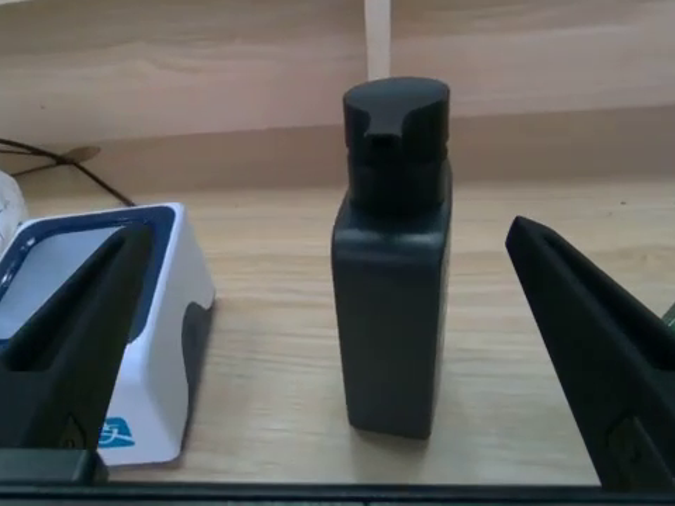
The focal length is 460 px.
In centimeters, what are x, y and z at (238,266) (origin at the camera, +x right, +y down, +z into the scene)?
(-6.6, 0.9, 30.1)

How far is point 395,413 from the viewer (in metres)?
0.183

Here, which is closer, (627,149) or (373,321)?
(373,321)

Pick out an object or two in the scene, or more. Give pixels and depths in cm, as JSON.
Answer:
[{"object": "bottle", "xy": [391, 309], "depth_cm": 14.7}]

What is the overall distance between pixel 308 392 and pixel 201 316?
2.74 inches

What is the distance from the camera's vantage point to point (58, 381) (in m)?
0.070

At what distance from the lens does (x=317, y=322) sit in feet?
0.832

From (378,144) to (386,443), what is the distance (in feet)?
0.431

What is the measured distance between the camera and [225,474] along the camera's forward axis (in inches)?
7.44

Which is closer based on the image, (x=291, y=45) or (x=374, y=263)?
(x=374, y=263)

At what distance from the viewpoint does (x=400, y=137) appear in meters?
0.121

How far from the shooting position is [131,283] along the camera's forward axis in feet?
0.335

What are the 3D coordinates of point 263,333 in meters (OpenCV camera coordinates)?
(-0.040, 0.044, 0.250)

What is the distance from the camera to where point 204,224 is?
348 mm

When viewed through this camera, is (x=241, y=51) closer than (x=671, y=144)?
No

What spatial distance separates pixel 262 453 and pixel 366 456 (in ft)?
0.145

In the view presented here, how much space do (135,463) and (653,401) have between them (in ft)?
0.637

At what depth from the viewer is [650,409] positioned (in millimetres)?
75
